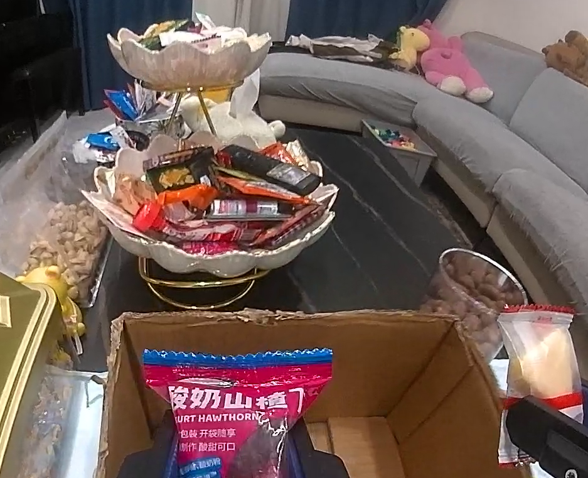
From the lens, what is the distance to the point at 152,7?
6.254 ft

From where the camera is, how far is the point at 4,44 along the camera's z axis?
118.5 centimetres

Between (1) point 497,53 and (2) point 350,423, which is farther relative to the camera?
(1) point 497,53

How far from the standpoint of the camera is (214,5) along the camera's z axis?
1.990 metres

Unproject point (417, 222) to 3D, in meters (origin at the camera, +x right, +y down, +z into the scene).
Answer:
(0.226, -0.038, 0.683)

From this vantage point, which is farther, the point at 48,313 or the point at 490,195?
the point at 490,195

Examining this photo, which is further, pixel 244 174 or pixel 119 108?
pixel 119 108

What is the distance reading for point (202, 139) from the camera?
20.94 inches

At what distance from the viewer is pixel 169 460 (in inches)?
3.12

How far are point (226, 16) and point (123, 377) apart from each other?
236.0 cm

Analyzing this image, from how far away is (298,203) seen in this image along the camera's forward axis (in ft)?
1.365

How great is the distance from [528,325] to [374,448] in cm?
24.0

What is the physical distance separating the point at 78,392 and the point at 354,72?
70.70 inches

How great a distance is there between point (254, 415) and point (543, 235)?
3.667ft

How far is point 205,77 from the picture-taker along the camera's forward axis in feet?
1.287

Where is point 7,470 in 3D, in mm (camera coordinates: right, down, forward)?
(-179, 138, 160)

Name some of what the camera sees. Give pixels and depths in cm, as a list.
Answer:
- open cardboard box (450,356): 25.9 cm
- pink hawthorn snack packet (237,438): 8.8 cm

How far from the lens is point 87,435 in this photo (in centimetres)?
27.0
